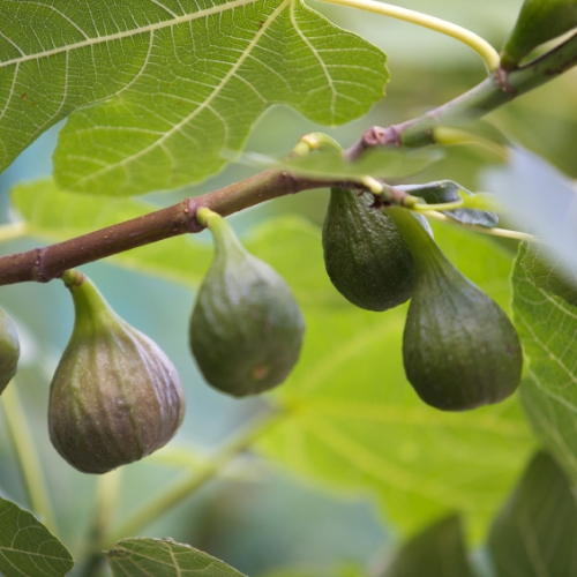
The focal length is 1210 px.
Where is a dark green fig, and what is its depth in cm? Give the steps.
Pixel: (111, 389)
Endpoints: (83, 276), (120, 463)
Apparent size = sqrt((120 - 83)^2 + (463 - 276)^2) = 191 px
True size: about 5.3 cm
Depth = focal length * true size / apparent size = 1210 * 5.3 / 191 = 33.6 cm
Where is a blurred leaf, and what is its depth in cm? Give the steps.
Pixel: (391, 417)
Endpoints: (299, 253), (477, 534)
Apparent size = sqrt((477 - 299)^2 + (534 - 253)^2) = 333 px
True size: about 14.6 cm
Depth = focal length * true size / apparent size = 1210 * 14.6 / 333 = 53.1 cm
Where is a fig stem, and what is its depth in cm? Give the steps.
Pixel: (193, 479)
Endpoints: (98, 548), (285, 412)
Apparent size = sqrt((285 - 98)^2 + (548 - 412)^2) = 231 px
True size: about 9.6 cm
Depth = focal length * true size / apparent size = 1210 * 9.6 / 231 = 50.3 cm
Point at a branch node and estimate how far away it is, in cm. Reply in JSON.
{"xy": [40, 267], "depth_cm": 33.9}
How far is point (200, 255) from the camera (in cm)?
50.6
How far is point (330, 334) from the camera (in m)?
0.529
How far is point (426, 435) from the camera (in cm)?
52.9
